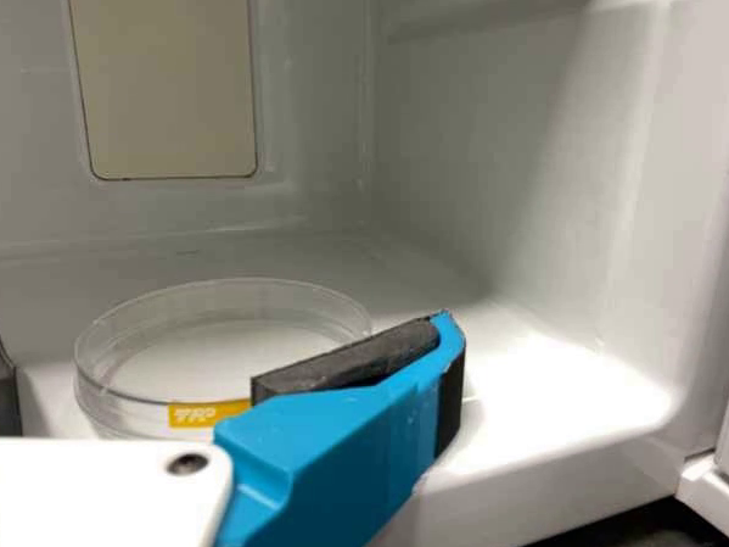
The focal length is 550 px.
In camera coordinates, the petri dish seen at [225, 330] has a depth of 21 cm.
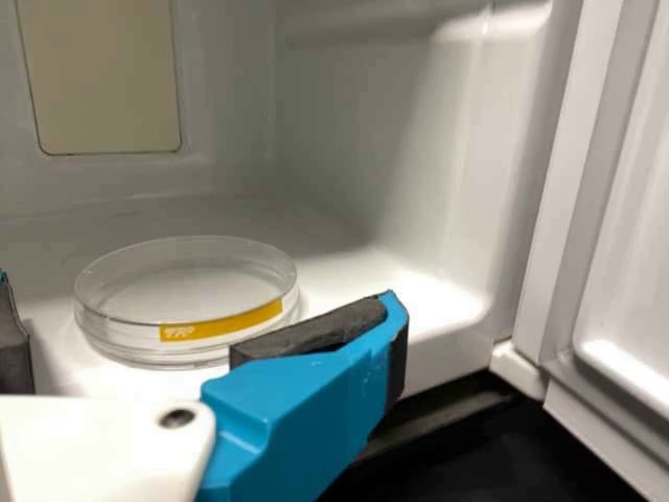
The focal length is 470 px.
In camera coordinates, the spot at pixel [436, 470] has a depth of 23 cm.
